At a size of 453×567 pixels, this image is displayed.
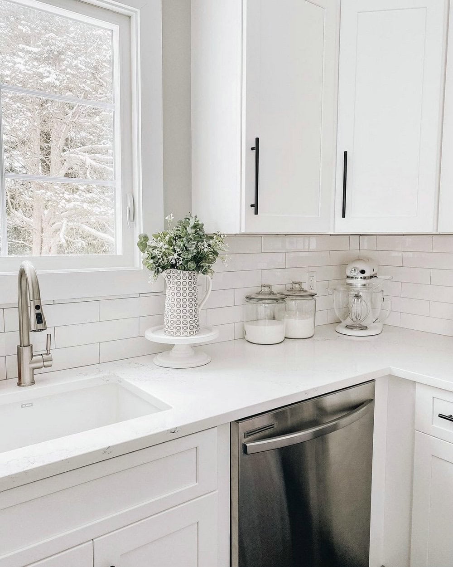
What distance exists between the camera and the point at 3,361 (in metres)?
1.39

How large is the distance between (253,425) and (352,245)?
138 cm

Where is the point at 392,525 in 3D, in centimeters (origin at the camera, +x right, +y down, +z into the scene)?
(60, 87, 161)

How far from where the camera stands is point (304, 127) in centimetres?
164

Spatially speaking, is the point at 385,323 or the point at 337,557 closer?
the point at 337,557

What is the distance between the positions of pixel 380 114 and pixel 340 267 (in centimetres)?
82

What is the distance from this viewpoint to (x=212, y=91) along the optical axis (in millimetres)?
1599

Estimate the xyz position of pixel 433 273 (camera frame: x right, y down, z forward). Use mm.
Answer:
(956, -45, 2062)

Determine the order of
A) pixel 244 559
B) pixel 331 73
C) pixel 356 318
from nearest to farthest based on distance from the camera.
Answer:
1. pixel 244 559
2. pixel 331 73
3. pixel 356 318

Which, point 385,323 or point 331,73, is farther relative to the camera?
point 385,323

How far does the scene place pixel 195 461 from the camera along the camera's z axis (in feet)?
3.71

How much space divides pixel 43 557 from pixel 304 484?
2.42 feet

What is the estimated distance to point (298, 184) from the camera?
1.64m

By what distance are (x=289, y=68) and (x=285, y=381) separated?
42.3 inches

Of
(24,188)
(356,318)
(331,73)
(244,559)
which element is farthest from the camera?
(356,318)

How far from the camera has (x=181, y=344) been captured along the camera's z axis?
59.7 inches

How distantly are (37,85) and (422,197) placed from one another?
4.62 feet

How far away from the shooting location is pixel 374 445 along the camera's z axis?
1.58m

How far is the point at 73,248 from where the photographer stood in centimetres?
156

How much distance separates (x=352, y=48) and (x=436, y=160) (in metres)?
0.54

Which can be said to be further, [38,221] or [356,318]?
[356,318]

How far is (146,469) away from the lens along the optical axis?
3.43 ft

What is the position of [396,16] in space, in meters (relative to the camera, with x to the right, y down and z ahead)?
(0.63, -0.99, 1.66)
